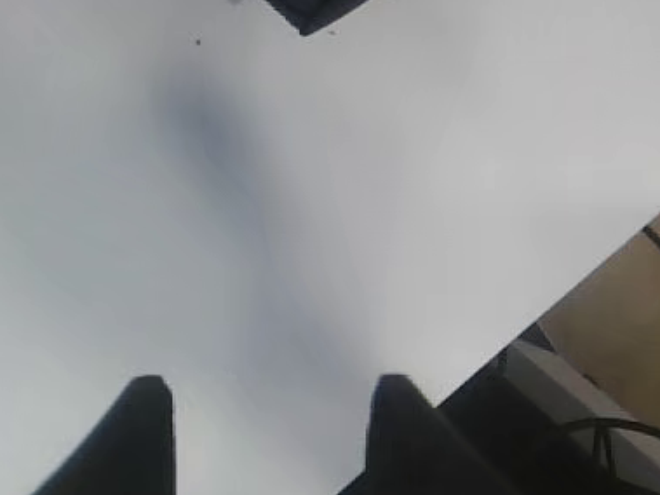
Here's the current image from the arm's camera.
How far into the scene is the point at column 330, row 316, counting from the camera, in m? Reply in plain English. The z-distance from the camera to the point at column 330, row 316 is 0.380 m.
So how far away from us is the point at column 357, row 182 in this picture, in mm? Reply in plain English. The point at column 357, row 182 has a depth from the camera of 380 mm.
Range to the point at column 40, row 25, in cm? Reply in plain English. From the lens, the point at column 40, row 25 is about 33.2 cm away.
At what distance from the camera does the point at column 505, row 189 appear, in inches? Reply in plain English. The distance from the camera to the point at column 505, row 189 is 15.9 in.
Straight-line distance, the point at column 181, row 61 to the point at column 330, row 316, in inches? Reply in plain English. In the real scene, the point at column 181, row 61 and the point at column 330, row 316 are separated by 5.0 in, point to point.
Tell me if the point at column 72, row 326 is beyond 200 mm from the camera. yes
